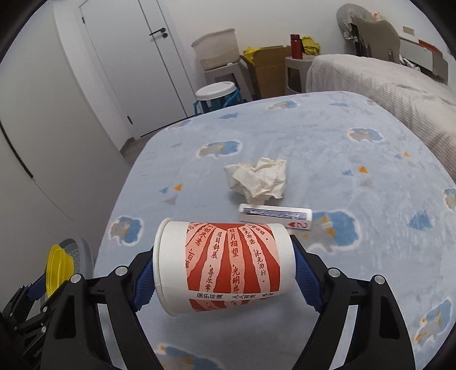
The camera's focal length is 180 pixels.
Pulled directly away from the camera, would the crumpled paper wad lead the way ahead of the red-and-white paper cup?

Yes

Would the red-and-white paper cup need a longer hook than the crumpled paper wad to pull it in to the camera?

No

